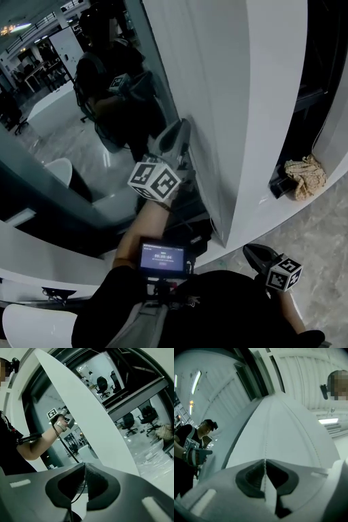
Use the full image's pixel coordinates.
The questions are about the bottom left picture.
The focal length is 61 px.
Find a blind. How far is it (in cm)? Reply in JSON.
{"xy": [90, 416], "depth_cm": 16.8}
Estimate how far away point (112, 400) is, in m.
0.98
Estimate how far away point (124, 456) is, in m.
0.15
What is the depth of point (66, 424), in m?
0.34
